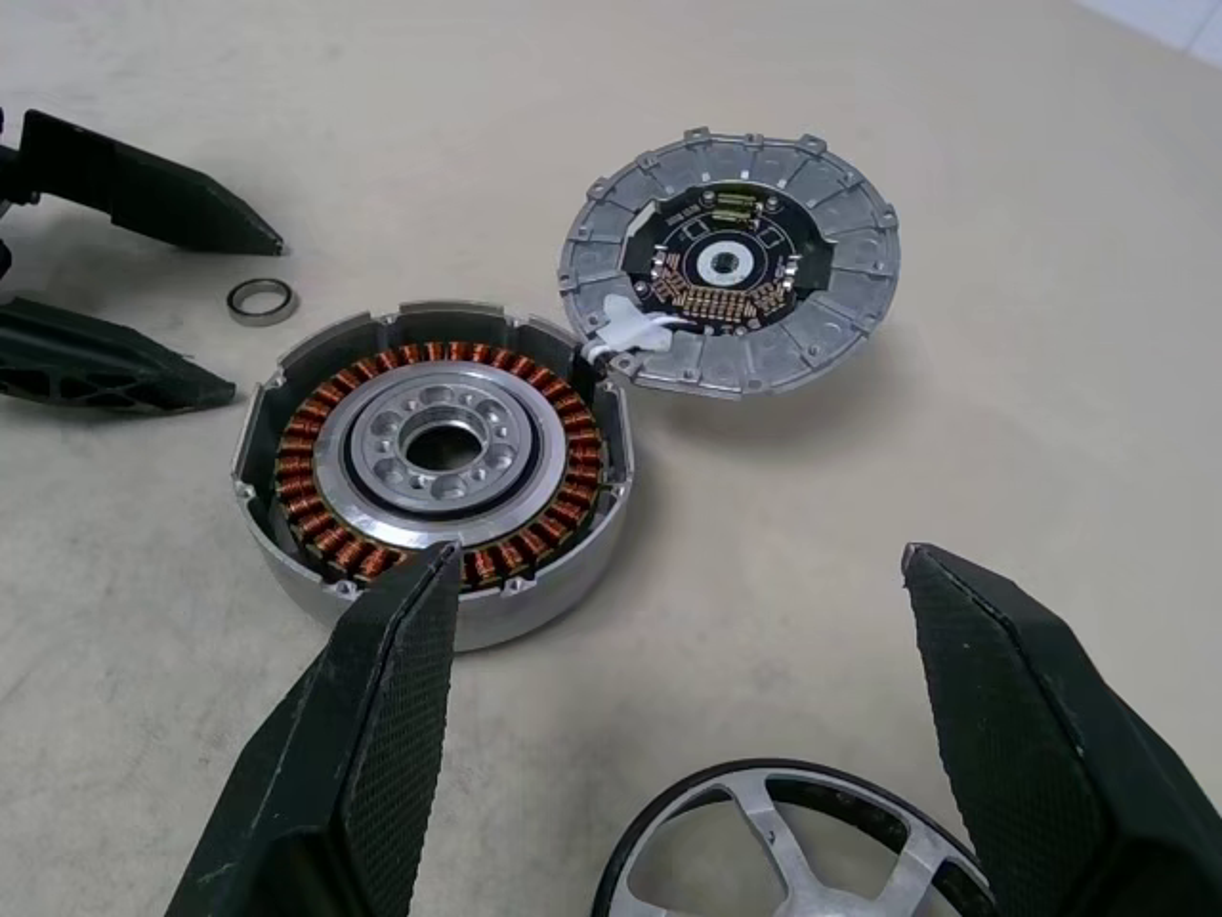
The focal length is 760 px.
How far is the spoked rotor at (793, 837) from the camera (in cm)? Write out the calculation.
Actual size ≈ 6.1 cm
Opposite edges: (621, 837), (953, 837)
Size in the image = 953 - 621 = 332 px
Depth = focal length * actual size / size in the image = 760 * 6.1 / 332 = 14.0 cm
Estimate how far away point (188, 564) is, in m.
0.179
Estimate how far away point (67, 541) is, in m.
0.180
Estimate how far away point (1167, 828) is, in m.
0.060
